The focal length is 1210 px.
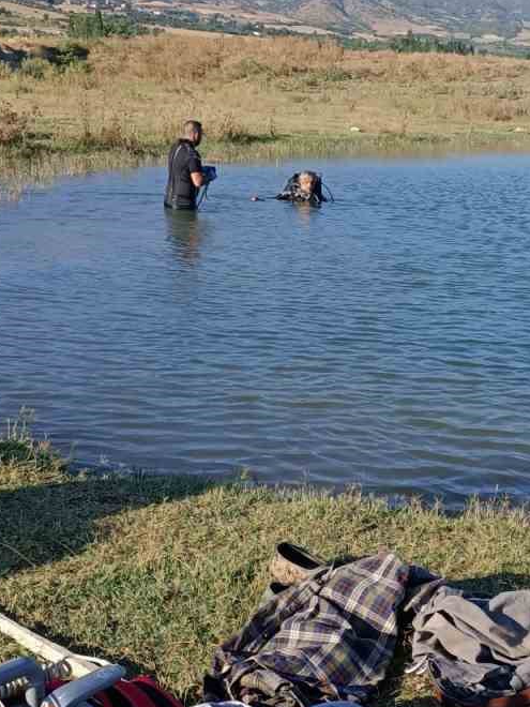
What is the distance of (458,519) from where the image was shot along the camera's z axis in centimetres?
692

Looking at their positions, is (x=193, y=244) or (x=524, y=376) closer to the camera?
(x=524, y=376)

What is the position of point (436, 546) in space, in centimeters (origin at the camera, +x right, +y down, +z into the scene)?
(90, 102, 632)

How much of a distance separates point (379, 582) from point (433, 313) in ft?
28.2

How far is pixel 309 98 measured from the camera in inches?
1674

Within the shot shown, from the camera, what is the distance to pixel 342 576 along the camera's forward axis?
5.38 m

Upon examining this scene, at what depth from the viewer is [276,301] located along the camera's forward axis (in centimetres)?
1407

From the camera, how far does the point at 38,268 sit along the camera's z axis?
49.5ft

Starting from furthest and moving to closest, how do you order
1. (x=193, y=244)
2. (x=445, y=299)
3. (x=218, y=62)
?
(x=218, y=62) → (x=193, y=244) → (x=445, y=299)

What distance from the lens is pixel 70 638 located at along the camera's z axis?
5.16 metres

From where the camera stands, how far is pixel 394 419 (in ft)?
32.0

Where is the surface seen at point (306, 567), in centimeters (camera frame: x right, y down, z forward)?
(20, 99, 564)

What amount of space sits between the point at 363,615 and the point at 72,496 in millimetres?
2440

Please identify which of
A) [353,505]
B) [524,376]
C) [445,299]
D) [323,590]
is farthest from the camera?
[445,299]

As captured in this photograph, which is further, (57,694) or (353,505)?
(353,505)

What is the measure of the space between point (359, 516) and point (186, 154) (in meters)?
13.1

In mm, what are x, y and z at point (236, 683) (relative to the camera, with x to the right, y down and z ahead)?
(-107, 1270, 4685)

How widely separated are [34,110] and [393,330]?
68.6 feet

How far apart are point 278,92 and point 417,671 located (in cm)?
4031

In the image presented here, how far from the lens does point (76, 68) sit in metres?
45.7

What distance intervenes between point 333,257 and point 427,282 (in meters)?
1.86

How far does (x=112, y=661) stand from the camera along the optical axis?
4.86 meters

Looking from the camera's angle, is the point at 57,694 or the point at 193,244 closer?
the point at 57,694
